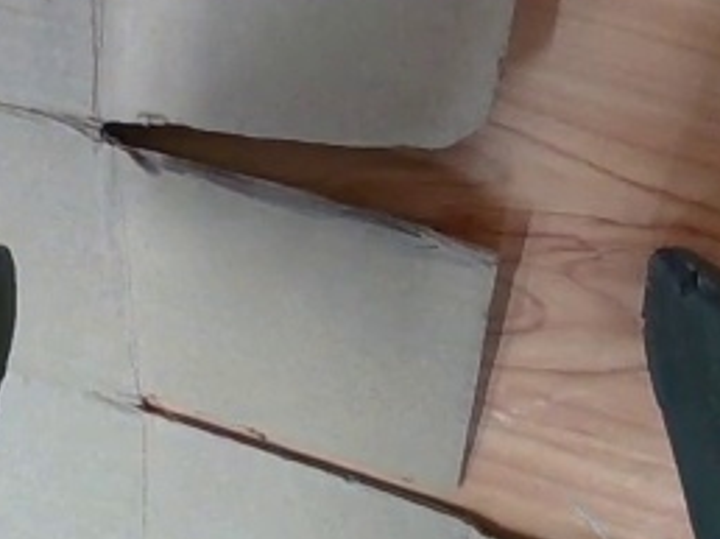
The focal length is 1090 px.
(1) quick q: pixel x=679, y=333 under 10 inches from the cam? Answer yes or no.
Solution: yes
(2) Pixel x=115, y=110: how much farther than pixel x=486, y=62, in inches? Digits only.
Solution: 0.9
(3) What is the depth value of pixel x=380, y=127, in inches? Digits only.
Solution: 6.1
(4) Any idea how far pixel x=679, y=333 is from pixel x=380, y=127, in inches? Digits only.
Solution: 1.9
